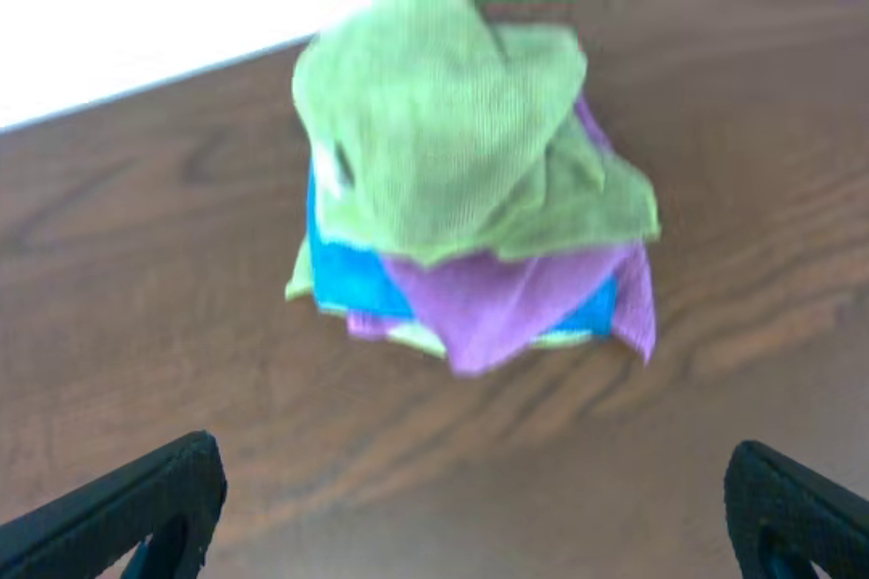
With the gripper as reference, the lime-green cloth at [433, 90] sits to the left.
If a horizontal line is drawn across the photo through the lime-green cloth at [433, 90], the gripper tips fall below it.
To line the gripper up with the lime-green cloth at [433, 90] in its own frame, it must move 54 millimeters up.
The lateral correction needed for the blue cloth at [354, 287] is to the left.
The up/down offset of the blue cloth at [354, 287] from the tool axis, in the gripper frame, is 58 millimeters down.
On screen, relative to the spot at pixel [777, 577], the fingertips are higher.
